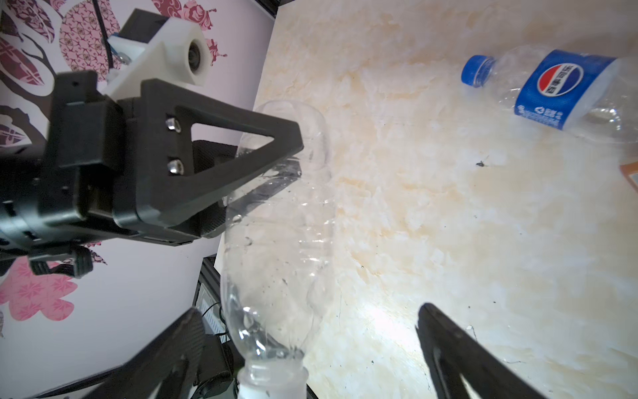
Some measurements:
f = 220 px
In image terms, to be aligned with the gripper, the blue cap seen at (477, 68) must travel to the left.
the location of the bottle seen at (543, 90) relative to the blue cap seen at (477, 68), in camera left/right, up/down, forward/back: 2.1 cm to the right, 4.6 cm down and 5.3 cm back
